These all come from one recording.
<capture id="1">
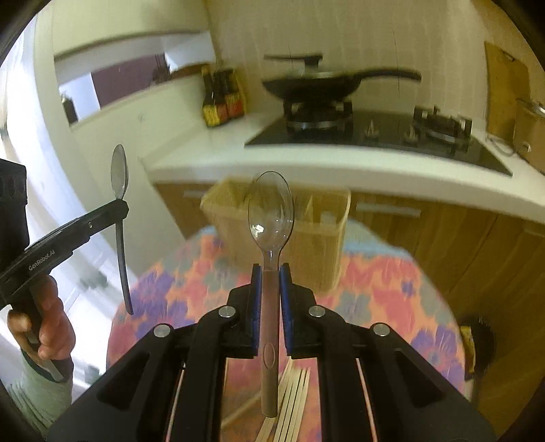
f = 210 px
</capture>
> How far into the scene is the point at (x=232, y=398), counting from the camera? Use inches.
approximately 7.9 inches
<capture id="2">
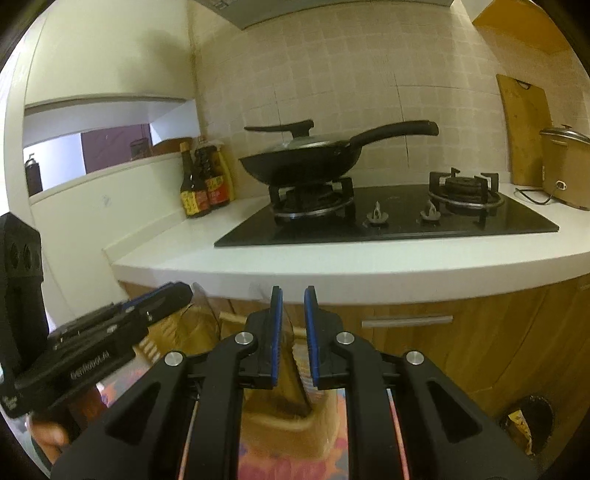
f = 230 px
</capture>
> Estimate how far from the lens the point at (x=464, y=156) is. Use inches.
approximately 24.8 inches
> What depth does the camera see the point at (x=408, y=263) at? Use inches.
approximately 10.5 inches
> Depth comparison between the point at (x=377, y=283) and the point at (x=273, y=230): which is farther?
the point at (x=273, y=230)
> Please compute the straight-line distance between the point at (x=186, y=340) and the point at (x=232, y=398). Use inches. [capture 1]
approximately 9.2 inches
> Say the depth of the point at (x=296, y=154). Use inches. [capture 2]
approximately 16.7 inches
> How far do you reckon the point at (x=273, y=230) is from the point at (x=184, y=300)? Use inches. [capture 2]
approximately 12.6 inches
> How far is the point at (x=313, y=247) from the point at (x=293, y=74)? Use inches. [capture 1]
approximately 18.4 inches
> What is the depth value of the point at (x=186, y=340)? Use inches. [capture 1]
approximately 2.6 inches
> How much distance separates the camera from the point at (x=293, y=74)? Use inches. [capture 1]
approximately 17.7 inches
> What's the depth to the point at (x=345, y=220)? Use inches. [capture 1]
approximately 8.4 inches
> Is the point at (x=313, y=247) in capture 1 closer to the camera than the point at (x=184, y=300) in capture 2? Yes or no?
no
